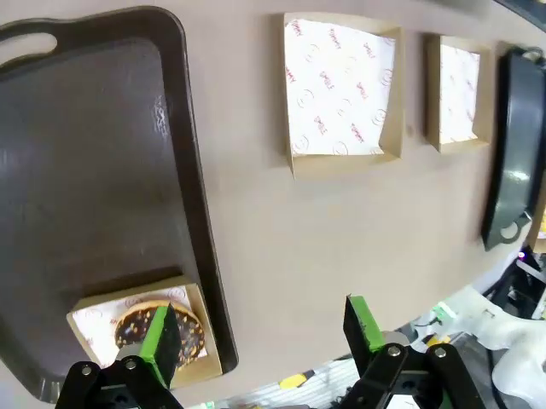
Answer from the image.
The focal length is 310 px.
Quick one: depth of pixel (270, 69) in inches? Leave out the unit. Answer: 9.9
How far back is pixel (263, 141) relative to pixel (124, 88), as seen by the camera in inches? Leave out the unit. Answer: 2.5
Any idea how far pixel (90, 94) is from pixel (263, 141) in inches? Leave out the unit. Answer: 6.1
